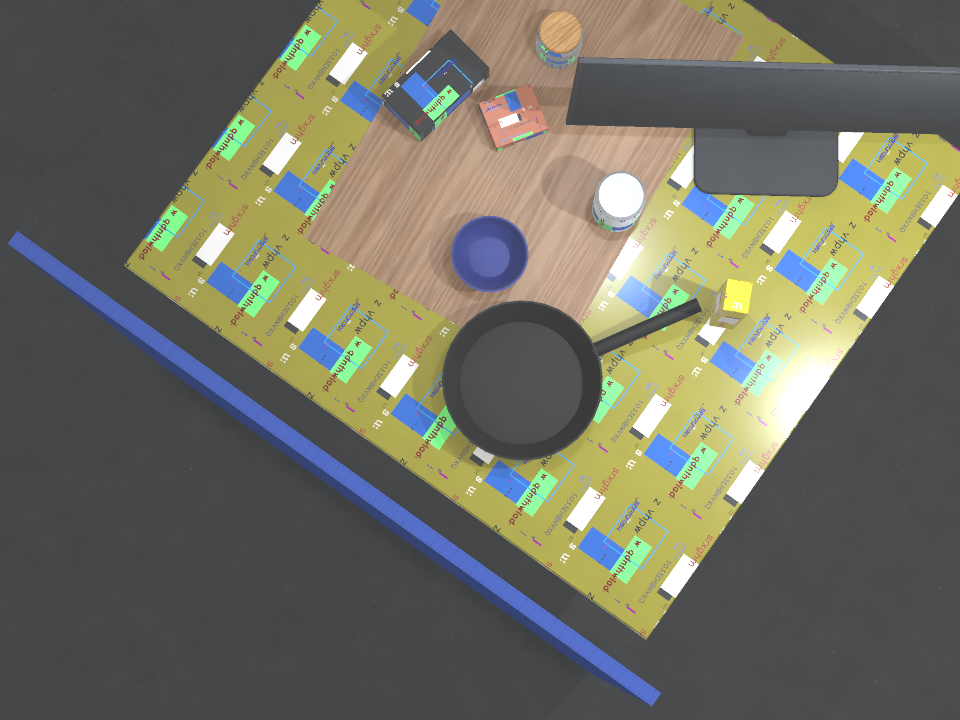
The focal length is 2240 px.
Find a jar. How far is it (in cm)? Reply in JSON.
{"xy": [559, 39], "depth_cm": 334.7}
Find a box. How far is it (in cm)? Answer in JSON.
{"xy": [731, 304], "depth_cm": 321.9}
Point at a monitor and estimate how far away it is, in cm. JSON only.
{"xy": [765, 113], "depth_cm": 322.2}
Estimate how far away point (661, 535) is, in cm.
336.5
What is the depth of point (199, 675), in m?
4.21
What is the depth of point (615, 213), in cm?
330.6
